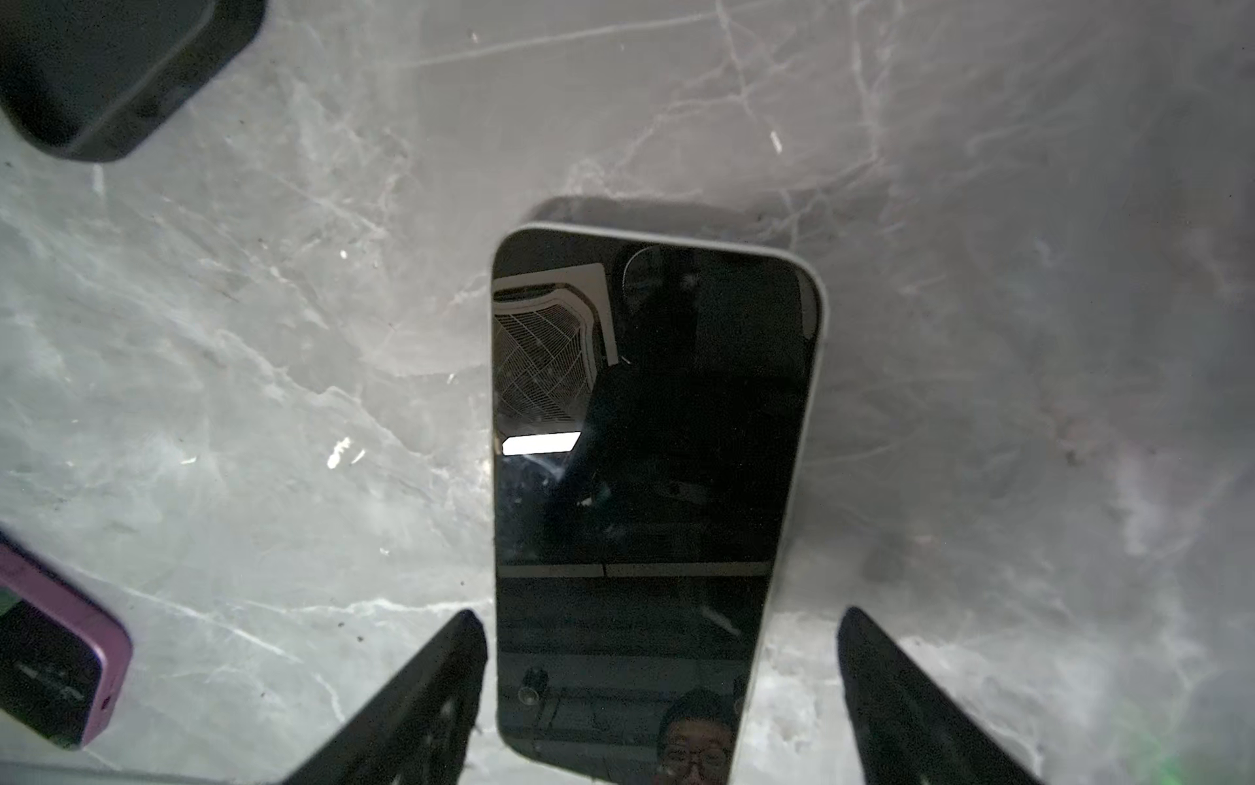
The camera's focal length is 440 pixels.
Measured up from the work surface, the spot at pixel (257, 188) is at 0 cm.
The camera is 10 cm above the work surface.
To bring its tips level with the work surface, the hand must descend 2 cm.
